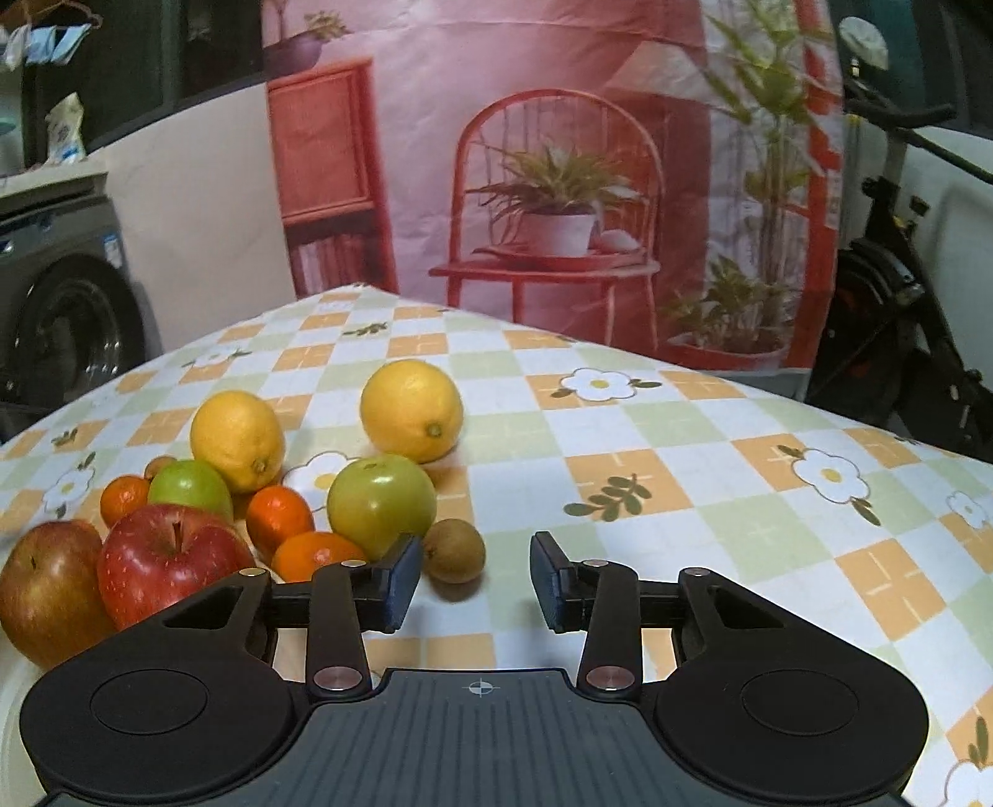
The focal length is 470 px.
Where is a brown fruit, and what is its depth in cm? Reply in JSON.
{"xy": [453, 544], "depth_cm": 17.9}
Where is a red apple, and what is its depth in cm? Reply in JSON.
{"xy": [163, 553], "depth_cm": 12.5}
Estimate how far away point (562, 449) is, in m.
0.269
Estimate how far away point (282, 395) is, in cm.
35.6
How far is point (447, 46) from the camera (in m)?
0.619
